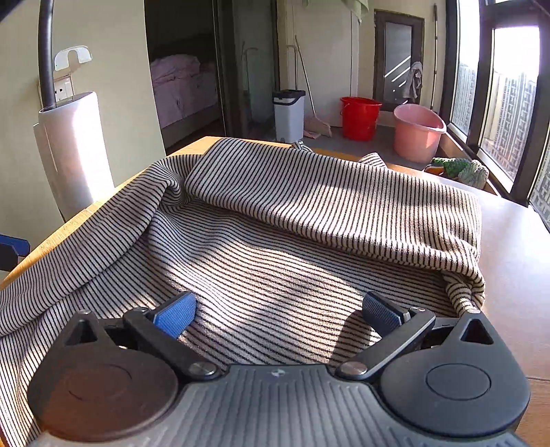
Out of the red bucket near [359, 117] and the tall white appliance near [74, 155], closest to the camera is the tall white appliance.
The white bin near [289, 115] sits 1.7 meters from the camera.
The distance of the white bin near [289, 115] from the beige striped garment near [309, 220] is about 1.7 meters.
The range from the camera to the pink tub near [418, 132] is 1.5 meters.
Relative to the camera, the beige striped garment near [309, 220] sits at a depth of 0.2 meters.
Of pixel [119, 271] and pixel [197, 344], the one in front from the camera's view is pixel [197, 344].
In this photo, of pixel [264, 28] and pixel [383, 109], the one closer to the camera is pixel [264, 28].
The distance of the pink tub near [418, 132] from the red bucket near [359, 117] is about 0.5 meters.
